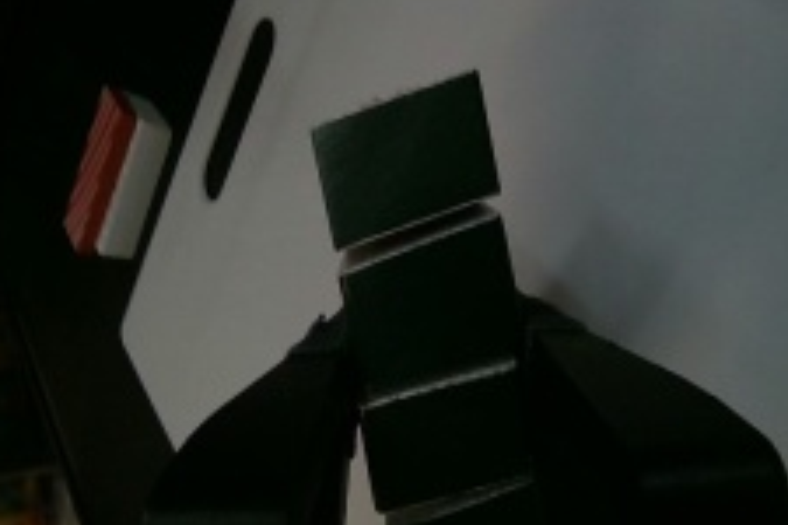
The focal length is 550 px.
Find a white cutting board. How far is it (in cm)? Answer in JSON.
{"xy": [621, 127], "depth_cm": 18.2}
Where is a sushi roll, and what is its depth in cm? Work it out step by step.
Location: (411, 162)
Edge pixels: (325, 188), (487, 132)
Size in pixels = √((487 − 325)² + (188 − 132)²) = 171 px
Real size ≈ 3.4 cm
Distance from the camera = focal length × real size ÷ size in pixels = 550 × 3.4 ÷ 171 = 10.9 cm
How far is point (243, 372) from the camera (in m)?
0.28
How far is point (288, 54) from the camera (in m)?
0.28
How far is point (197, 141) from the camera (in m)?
0.32
